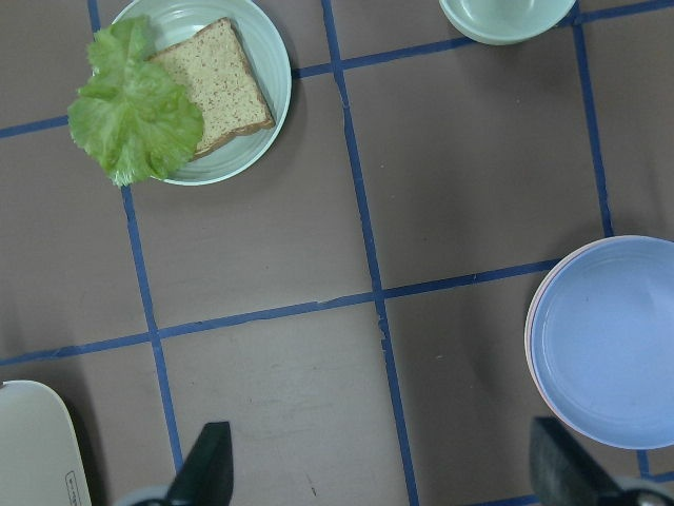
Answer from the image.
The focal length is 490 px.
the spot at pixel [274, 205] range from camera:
51.5 centimetres
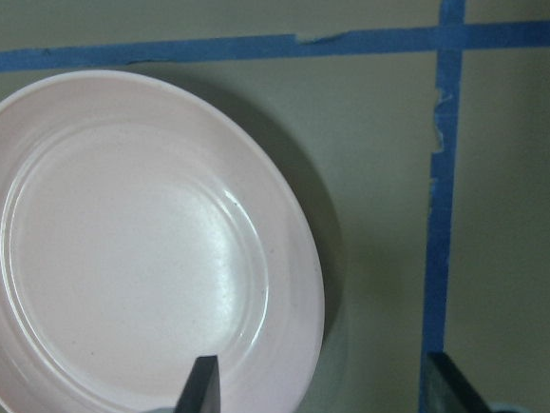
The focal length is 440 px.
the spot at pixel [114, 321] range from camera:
23.8 centimetres
